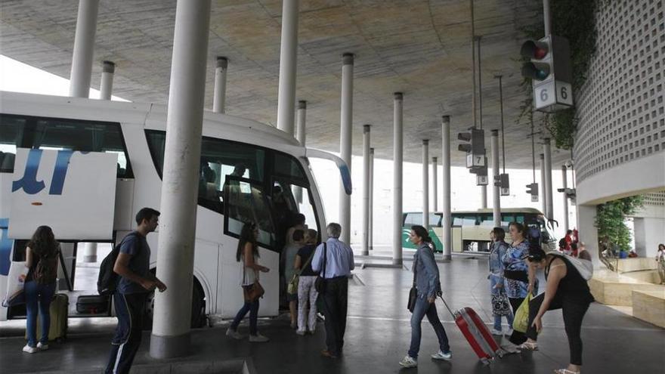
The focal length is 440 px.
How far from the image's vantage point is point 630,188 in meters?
7.89

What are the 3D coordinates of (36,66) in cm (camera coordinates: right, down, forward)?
(-1130, -462, 1672)

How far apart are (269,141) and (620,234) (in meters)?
10.3

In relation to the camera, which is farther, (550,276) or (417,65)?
(417,65)

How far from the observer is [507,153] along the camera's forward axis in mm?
33469

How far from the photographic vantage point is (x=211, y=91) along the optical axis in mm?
20484

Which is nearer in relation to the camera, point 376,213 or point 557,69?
point 557,69

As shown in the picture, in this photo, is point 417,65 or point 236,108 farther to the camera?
point 236,108

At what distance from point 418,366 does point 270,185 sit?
3.31 meters

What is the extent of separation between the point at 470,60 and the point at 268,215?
41.6 feet

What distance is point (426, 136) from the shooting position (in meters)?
28.6

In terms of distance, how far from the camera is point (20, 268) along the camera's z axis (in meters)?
5.56

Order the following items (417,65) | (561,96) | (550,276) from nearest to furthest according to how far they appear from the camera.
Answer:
(550,276) < (561,96) < (417,65)

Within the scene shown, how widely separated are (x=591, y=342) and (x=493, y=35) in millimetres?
11271

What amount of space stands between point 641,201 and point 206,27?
42.5ft

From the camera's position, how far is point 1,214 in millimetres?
5773

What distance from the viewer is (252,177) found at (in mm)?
6578

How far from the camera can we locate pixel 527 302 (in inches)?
198

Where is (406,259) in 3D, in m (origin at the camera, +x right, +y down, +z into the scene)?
(4.02, 3.96, 23.88)

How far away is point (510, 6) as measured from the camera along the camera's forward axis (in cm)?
1281

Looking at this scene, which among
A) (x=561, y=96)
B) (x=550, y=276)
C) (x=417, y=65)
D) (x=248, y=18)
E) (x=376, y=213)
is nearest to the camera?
(x=550, y=276)

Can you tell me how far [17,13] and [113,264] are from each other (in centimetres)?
1246

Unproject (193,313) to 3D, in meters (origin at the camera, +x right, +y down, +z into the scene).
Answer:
(-2.00, 1.83, 6.30)
